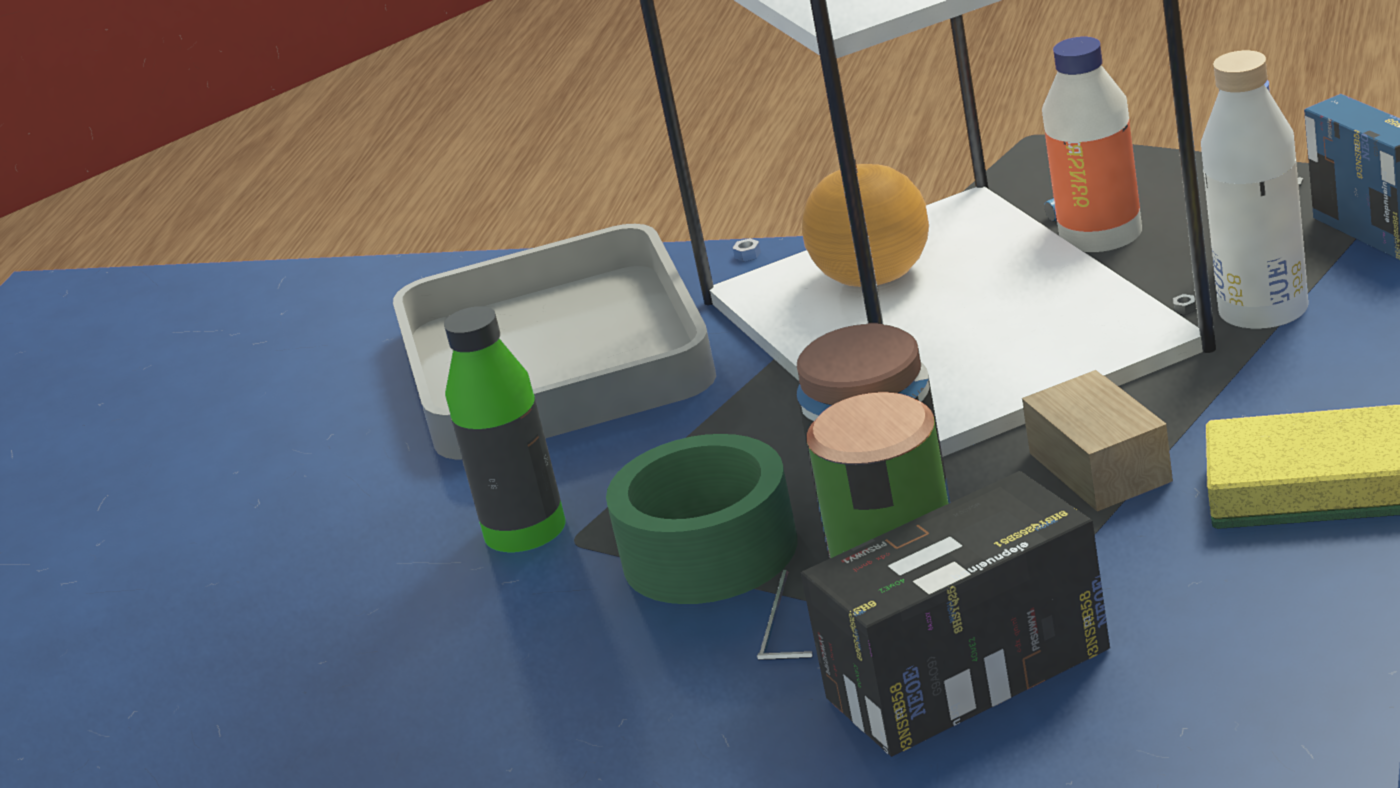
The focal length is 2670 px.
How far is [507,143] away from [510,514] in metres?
2.97

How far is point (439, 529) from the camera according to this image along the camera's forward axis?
159.5 centimetres

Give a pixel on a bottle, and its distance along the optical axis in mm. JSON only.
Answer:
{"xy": [1253, 199], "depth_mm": 1573}

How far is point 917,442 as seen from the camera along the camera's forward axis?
1.34m

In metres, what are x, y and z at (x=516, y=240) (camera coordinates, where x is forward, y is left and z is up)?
(4.126, 0.284, 0.237)

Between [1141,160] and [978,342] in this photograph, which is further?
[1141,160]

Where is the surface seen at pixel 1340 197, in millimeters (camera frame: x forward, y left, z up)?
(1687, -405, 124)

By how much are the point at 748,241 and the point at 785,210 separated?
7.261 feet

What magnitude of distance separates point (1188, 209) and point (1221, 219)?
0.04m

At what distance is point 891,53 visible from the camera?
4.49 m

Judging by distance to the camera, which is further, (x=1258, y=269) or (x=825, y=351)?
(x=1258, y=269)

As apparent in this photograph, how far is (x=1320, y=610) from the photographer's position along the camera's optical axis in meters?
1.36

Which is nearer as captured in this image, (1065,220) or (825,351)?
(825,351)

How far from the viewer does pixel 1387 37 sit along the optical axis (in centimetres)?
416.8

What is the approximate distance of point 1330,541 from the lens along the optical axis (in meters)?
1.41

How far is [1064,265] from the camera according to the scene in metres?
1.71

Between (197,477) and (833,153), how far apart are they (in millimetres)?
2568

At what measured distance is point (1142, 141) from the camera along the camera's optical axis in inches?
157.93
